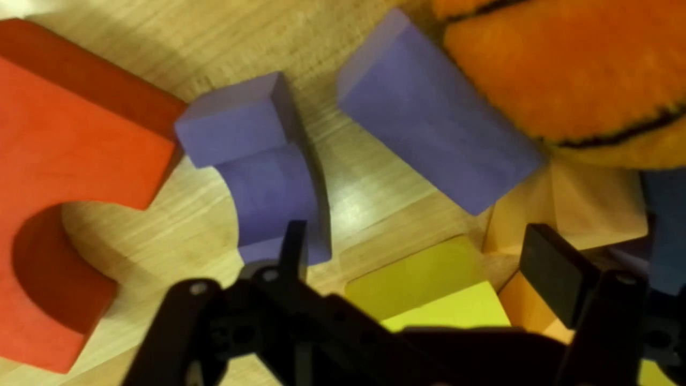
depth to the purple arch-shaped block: 6.6 inches
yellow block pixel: (x=418, y=276)
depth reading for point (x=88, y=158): 5.6 inches
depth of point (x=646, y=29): 3.0 inches
